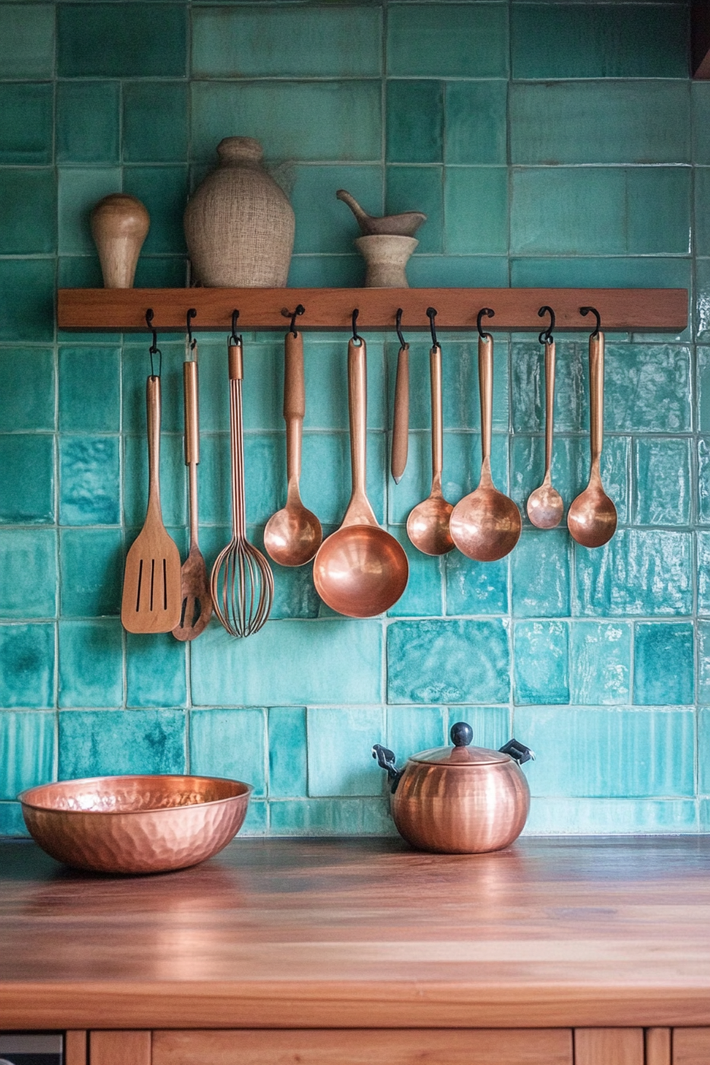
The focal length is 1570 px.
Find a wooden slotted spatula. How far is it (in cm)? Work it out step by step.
Position in the image: (152, 548)
Opposite edges: (150, 631), (154, 378)
Apparent size = √((154 - 150)² + (631 - 378)²) = 253 px
Actual size ≈ 27.1 cm
Depth = focal length × actual size / apparent size = 1570 × 27.1 / 253 = 168.2 cm
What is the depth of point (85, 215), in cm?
171.1
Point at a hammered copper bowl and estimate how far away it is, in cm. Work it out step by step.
Position in the image: (135, 820)
Opposite edges: (27, 824), (244, 816)
Apparent size = √((244 - 27)² + (824 - 816)²) = 217 px
Actual size ≈ 20.9 cm
Depth = focal length × actual size / apparent size = 1570 × 20.9 / 217 = 151.2 cm
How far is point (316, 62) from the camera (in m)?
1.718
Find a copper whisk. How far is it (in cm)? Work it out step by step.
Position in the image: (238, 557)
Opposite edges: (235, 314), (242, 634)
Apparent size = √((242 - 235)² + (634 - 314)²) = 320 px
Actual size ≈ 34.3 cm
Depth = focal length × actual size / apparent size = 1570 × 34.3 / 320 = 168.3 cm
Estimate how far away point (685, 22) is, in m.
1.726
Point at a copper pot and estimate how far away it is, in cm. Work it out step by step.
Position in the image: (459, 793)
Opposite edges: (390, 793), (528, 795)
Apparent size = √((528 - 390)² + (795 - 793)²) = 138 px
Actual size ≈ 13.9 cm
Depth = focal length × actual size / apparent size = 1570 × 13.9 / 138 = 158.1 cm
